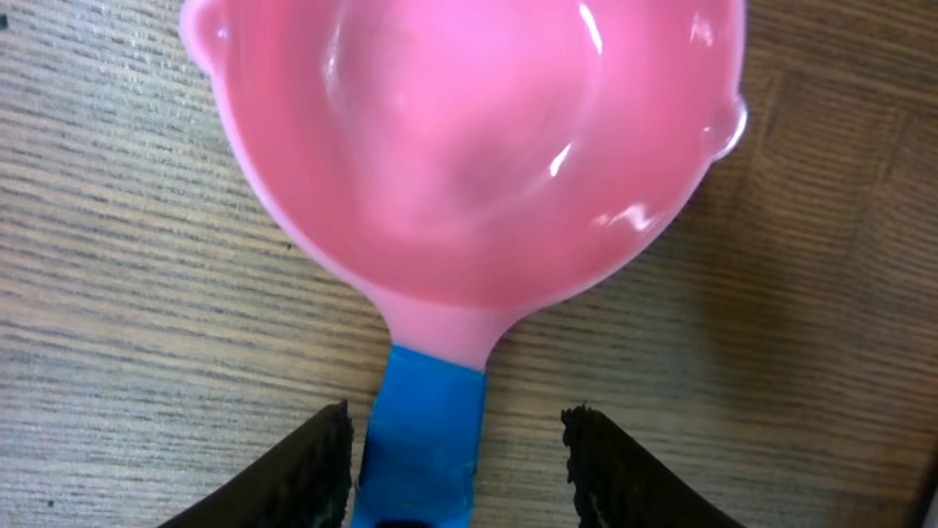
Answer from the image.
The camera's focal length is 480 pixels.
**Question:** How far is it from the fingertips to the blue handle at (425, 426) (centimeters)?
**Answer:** 1.5

